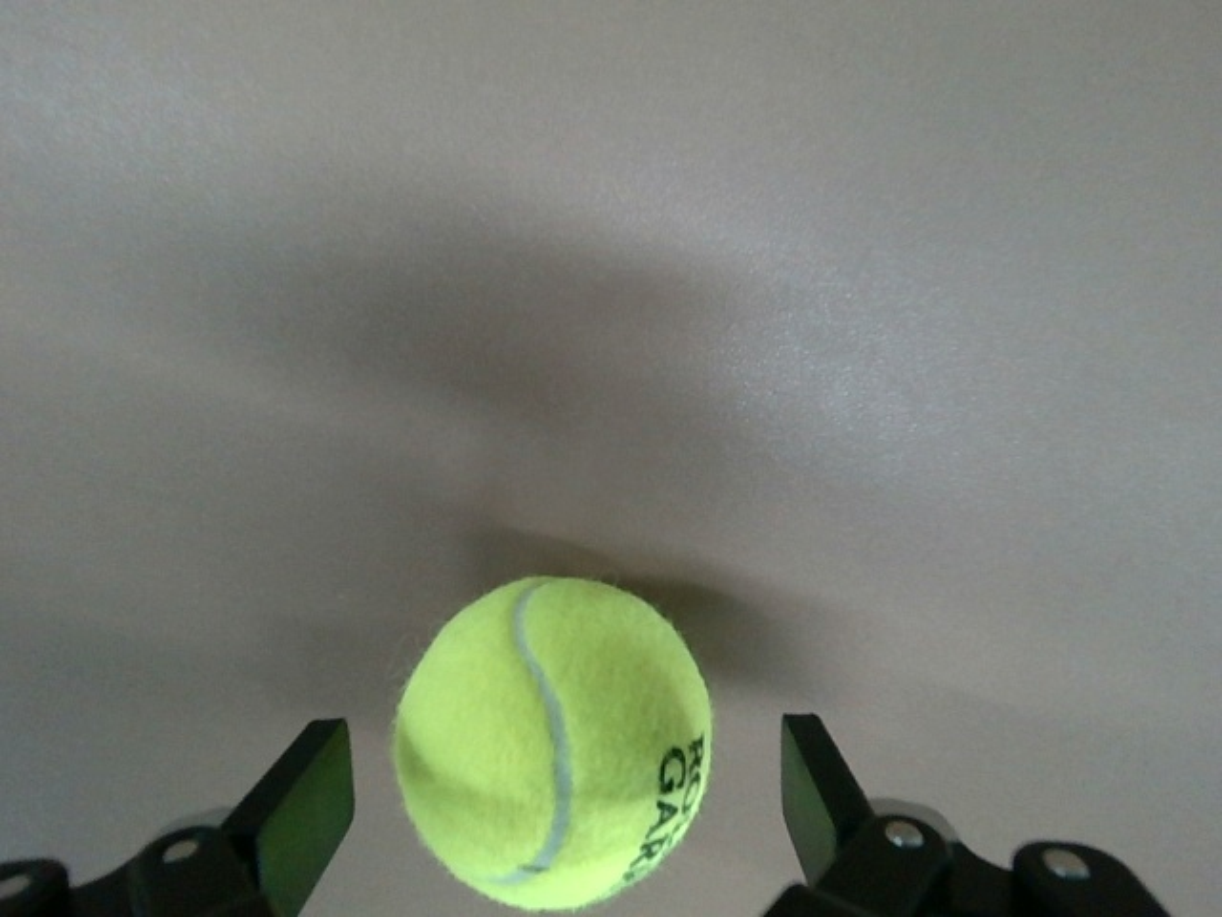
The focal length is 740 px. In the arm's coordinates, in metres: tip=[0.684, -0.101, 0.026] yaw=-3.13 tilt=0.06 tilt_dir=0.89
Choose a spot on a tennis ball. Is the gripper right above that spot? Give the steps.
Tennis ball: at (554, 725)
Going straight down, the gripper lands at: (566, 730)
Offset right in the image ≈ 0.001 m
Offset up in the image ≈ 0.017 m
Image right, in the arm's axes = (cos(yaw), sin(yaw)) = (cos(-3.13), sin(-3.13)) = (-1.000, -0.012)
Image up, in the arm's axes = (-sin(yaw), cos(yaw)) = (0.012, -1.000)
Move = offset right × image right + offset up × image up = 0.001 × (-1.000, -0.012) + 0.017 × (0.012, -1.000) = (-0.001, -0.017) m
New position = tip + move = (0.684, -0.101) + (-0.001, -0.017) = (0.683, -0.118) m
Length of the move = √((-0.001)² + (-0.017)²) = 0.017 m
Lined up (within 0.02 m)? 0.017 < 0.02, so yes
